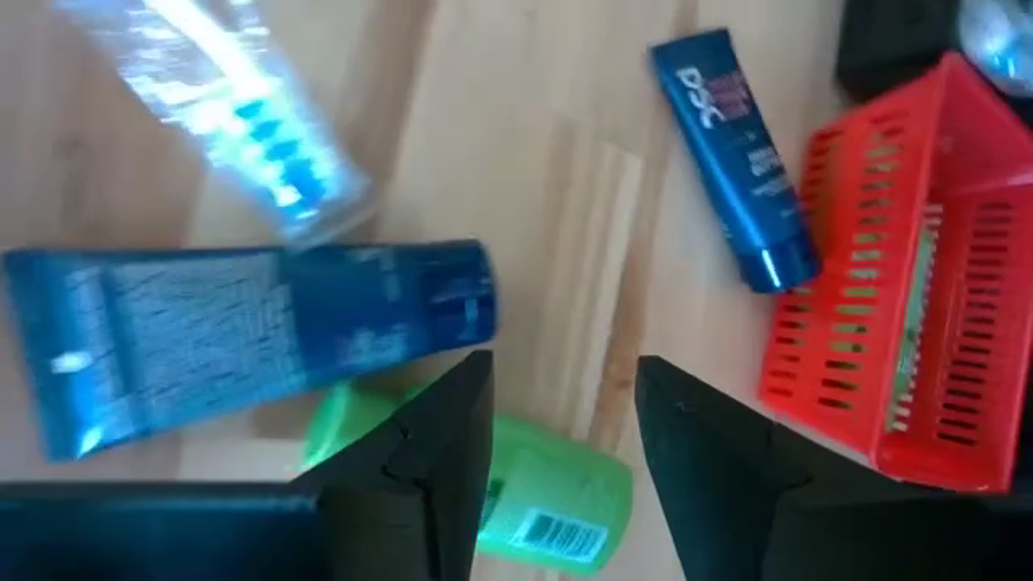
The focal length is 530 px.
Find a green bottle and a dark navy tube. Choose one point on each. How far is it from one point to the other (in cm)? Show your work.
Green bottle: pixel (557, 501), depth ≈ 15.1 cm
Dark navy tube: pixel (748, 184), depth ≈ 19.4 cm
Gap in the image plane ≈ 12.5 cm
Depth gap = 19.4 − 15.1 = 4.3 cm
Straight-line distance = √(gap in the image plane² + depth gap²) = √(12.5² + 4.3²) = 13.2 cm
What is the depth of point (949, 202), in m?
0.262
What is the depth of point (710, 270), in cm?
21.3
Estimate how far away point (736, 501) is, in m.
0.067
